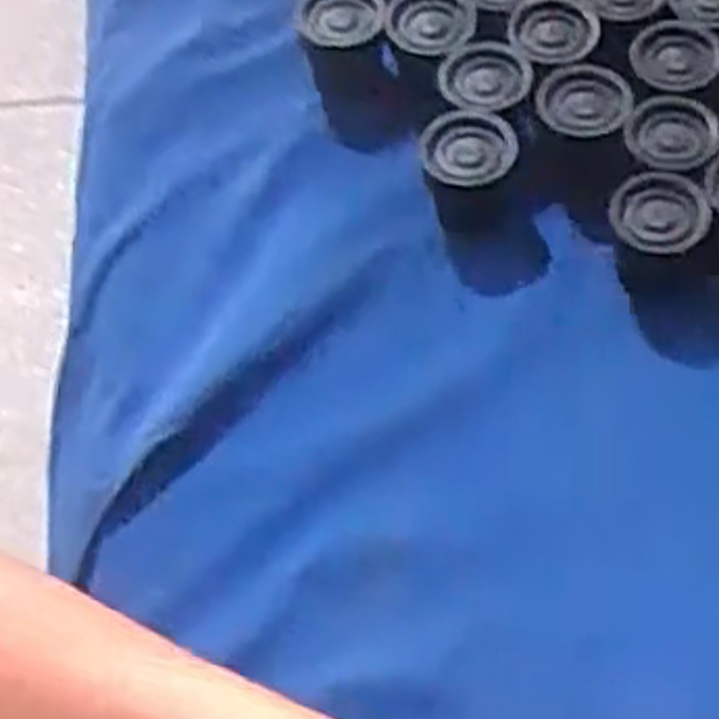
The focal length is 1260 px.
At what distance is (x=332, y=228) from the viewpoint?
0.492m

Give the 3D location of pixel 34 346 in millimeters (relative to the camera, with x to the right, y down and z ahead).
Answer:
(-348, -11, 1421)

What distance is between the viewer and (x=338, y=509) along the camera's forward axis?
0.424 metres

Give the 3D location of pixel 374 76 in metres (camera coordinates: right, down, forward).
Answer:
(0.007, -0.111, 0.511)

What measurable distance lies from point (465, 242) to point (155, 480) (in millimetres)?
143

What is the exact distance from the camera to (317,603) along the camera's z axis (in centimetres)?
40.5

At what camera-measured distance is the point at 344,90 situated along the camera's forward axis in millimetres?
516

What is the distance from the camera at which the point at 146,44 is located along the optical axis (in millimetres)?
547

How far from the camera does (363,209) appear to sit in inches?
19.39

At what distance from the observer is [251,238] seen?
1.640ft

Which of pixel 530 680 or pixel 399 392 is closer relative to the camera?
pixel 530 680

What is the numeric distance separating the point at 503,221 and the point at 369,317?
0.062 m

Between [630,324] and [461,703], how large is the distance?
0.500 ft

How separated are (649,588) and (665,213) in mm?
133

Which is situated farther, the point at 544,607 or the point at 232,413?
the point at 232,413

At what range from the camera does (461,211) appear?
47.4 centimetres

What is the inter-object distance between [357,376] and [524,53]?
14.1 centimetres

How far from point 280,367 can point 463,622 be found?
11.6 cm

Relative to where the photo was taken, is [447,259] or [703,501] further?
[447,259]

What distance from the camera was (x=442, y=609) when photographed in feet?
1.334

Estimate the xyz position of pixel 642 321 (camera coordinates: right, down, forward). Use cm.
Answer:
(10.3, -1.4, 45.4)
